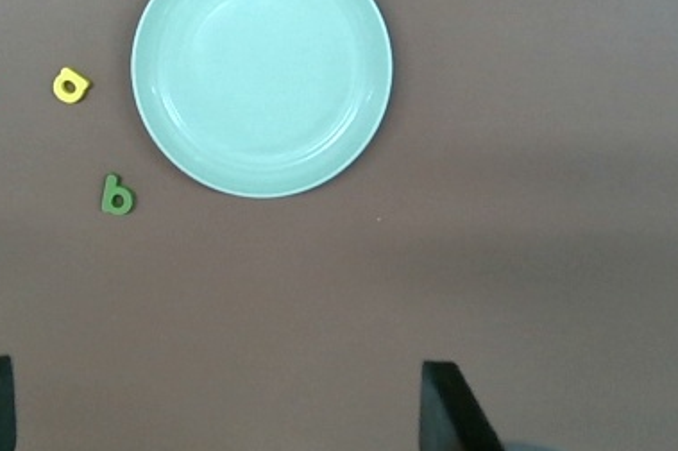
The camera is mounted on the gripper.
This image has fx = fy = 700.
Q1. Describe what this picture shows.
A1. A pale turquoise plate lies on a brownish-grey surface beside a small yellow letter and a small green letter, with dark gripper fingers at the bottom edge.

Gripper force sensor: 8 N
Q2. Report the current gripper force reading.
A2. The gripper force sensor reads 8 N.

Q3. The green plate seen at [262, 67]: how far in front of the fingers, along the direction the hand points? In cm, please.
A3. 39.1cm

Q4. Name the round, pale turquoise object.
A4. A plate

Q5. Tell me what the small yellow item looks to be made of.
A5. Plastic or painted wood

